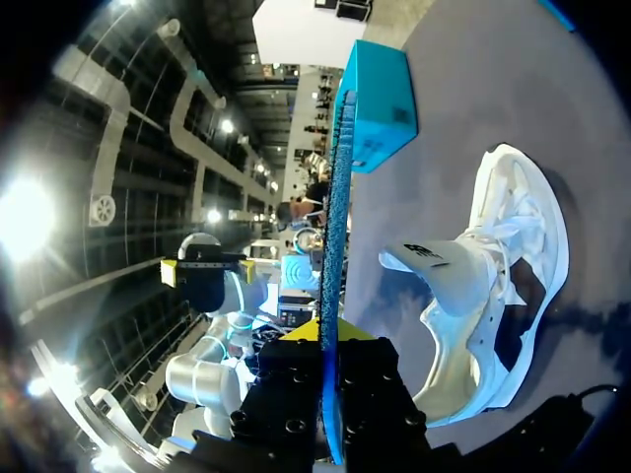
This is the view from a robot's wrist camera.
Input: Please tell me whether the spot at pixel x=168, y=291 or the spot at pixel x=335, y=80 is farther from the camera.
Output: The spot at pixel x=335, y=80
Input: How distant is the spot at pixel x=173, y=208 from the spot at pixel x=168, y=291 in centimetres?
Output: About 249 cm
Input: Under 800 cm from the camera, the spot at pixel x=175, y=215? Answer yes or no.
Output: Yes
